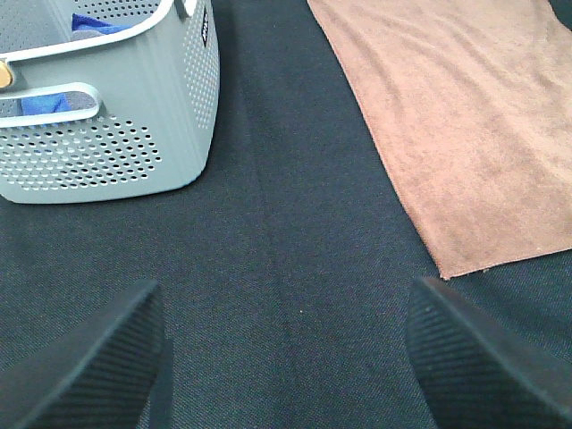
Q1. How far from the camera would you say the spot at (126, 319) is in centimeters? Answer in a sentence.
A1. The scene depth at the spot at (126, 319) is 9.5 centimeters.

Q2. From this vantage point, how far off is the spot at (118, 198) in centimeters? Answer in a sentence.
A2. The scene depth at the spot at (118, 198) is 46.5 centimeters.

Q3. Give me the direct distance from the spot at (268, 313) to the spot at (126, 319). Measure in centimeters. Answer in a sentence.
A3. Taking depth into account, the spot at (268, 313) and the spot at (126, 319) are 28.9 centimeters apart.

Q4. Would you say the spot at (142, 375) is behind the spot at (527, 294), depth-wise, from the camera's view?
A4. No

